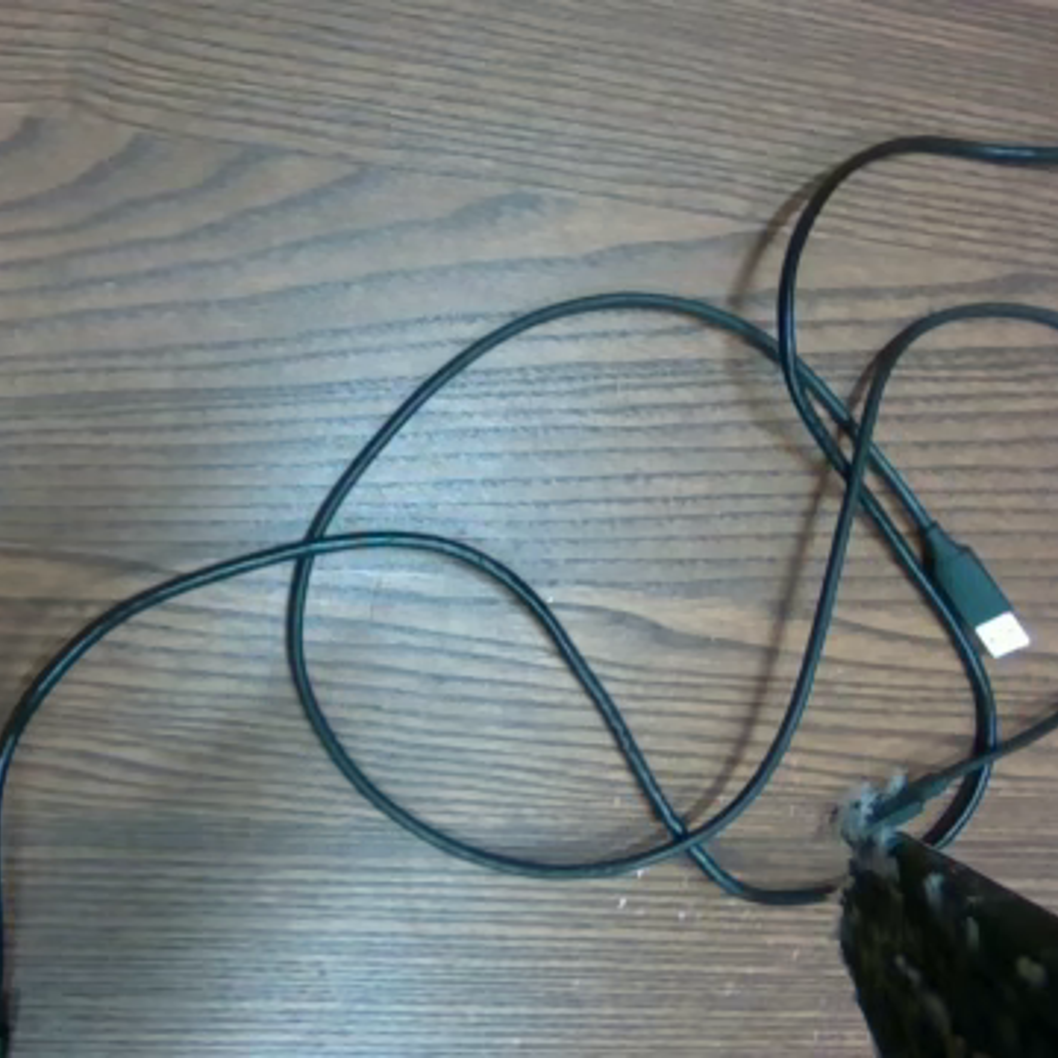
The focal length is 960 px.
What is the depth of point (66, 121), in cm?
26.7
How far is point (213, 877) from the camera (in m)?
0.267
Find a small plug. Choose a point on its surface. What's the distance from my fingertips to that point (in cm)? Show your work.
Where the fingertips would meet: pixel (384, 869), depth: about 9.5 cm
Small plug: pixel (962, 577), depth: about 30.4 cm
Ahead = object depth - fingertip depth = 30.4 - 9.5 = 20.9 cm
Right of the fingertips: about 18.3 cm
Down from the fingertips: about -1.9 cm
Straight-line distance = sqrt(ahead^2 + right^2 + down^2) = sqrt(20.9^2 + 18.3^2 + (-1.9)^2) = 27.8 cm
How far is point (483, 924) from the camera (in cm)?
28.1
